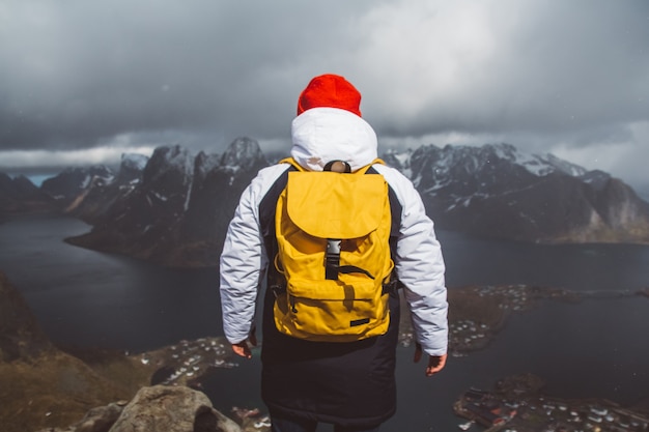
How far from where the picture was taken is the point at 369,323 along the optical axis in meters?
2.24

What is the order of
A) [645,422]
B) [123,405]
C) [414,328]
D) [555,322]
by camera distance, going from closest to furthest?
[414,328] < [123,405] < [645,422] < [555,322]

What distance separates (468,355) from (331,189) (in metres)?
40.7

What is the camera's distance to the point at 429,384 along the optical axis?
3114 centimetres

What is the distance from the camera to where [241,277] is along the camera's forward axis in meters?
2.33

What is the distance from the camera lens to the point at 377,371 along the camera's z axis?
2449 mm

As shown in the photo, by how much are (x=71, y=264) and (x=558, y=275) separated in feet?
269

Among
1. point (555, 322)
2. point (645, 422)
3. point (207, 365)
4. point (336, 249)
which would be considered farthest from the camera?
point (555, 322)

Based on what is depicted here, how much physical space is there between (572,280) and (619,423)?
40.0 meters

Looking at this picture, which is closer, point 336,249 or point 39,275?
point 336,249

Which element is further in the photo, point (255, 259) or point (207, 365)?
point (207, 365)

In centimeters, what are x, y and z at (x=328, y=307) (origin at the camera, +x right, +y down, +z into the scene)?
(2, 54, 216)

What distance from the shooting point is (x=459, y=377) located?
1298 inches

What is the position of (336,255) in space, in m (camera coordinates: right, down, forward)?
(0.07, 0.24, 2.19)

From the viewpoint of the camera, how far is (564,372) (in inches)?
1303

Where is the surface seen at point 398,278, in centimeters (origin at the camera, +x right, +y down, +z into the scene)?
(50, 42, 244)

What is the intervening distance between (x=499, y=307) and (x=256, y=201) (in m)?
54.4

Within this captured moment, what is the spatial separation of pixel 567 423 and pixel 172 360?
106 feet

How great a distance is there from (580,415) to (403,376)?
12.4 metres

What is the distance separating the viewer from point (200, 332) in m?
41.2

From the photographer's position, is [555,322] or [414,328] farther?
[555,322]

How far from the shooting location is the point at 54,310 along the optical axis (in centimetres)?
4003

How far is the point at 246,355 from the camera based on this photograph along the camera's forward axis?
2.73m
